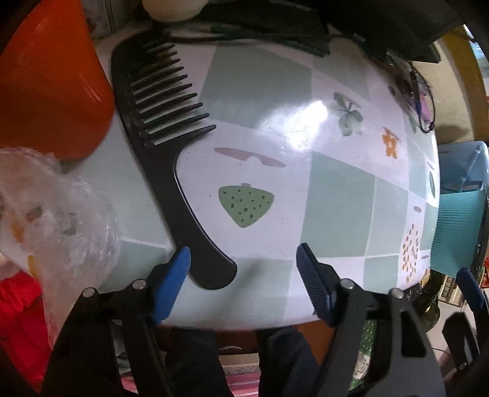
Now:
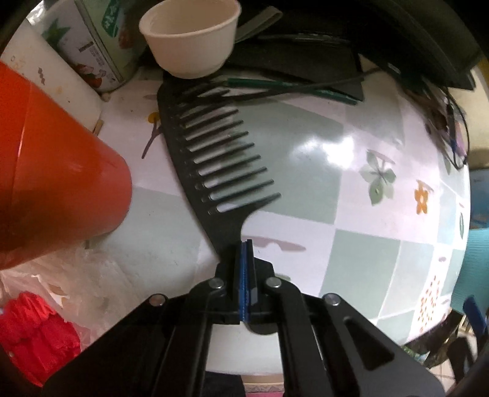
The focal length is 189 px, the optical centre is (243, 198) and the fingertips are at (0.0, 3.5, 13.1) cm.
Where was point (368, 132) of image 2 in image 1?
[335, 79]
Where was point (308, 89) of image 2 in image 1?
[278, 38]
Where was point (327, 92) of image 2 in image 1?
[296, 43]
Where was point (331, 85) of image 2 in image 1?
[299, 37]
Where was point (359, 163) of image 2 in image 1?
[328, 100]
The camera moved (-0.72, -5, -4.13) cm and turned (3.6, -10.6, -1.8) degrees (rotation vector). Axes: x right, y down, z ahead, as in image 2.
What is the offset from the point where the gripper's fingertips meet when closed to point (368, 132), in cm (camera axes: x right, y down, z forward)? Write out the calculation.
In image 1: (335, 79)
Lens distortion: too large to triangulate
Estimated depth ≈ 18.5 cm
Right of the camera ≈ 15.5 cm
Down from the camera ≈ -8.2 cm
Offset = (right, down, depth) - fingertips = (15.5, -8.2, 18.5) - (0.0, 3.5, 13.1) = (15.5, -11.7, 5.4) cm
Would the fingertips close on that exact spot? no
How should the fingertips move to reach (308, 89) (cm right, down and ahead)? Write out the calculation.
In image 1: (278, 38)
Lens distortion: too large to triangulate
Estimated depth ≈ 17.1 cm
Right of the camera ≈ 7.0 cm
Down from the camera ≈ -11.9 cm
Offset = (right, down, depth) - fingertips = (7.0, -11.9, 17.1) - (0.0, 3.5, 13.1) = (7.0, -15.4, 4.0) cm
Would the fingertips close on that exact spot? no
